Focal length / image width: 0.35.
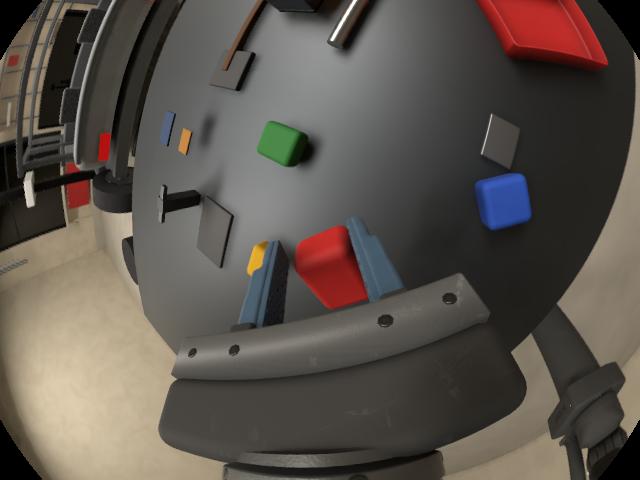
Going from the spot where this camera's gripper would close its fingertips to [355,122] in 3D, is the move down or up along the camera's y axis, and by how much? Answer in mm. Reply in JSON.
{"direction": "up", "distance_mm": 139}

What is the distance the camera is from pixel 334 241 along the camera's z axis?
0.149 m

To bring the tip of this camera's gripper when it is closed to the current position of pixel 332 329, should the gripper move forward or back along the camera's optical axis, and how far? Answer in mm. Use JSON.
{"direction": "back", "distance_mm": 92}

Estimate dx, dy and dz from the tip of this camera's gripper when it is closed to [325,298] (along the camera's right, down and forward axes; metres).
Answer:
(0.007, 0.045, 0.015)

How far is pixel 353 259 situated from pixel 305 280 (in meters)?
0.039

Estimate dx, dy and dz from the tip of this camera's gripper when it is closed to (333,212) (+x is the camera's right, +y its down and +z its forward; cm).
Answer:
(1.9, -3.5, 12.2)

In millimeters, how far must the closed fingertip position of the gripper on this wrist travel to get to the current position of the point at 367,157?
141

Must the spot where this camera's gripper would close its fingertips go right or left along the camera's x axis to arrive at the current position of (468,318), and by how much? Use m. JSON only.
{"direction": "right", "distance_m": 0.043}

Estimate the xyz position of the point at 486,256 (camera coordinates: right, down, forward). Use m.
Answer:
(0.198, 0.020, 0.210)

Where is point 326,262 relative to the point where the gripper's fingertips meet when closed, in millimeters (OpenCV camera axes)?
(7, 14, -8)

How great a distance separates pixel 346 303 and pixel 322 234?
0.195 ft

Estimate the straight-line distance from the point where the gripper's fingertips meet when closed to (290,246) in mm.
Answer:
168

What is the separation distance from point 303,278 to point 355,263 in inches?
1.53

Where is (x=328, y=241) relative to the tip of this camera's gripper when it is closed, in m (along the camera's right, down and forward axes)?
(0.008, 0.000, -0.002)

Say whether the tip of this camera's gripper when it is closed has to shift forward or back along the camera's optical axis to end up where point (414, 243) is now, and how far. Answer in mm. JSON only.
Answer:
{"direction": "forward", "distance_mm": 90}

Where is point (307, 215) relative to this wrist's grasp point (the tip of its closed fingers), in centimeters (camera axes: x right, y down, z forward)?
(-1.4, -3.3, 13.8)

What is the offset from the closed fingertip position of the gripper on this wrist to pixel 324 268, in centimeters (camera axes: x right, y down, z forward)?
(0.6, 1.9, -0.5)

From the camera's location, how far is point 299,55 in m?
0.228

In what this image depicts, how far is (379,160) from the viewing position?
0.235 meters

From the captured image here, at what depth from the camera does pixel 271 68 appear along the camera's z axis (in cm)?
24.9
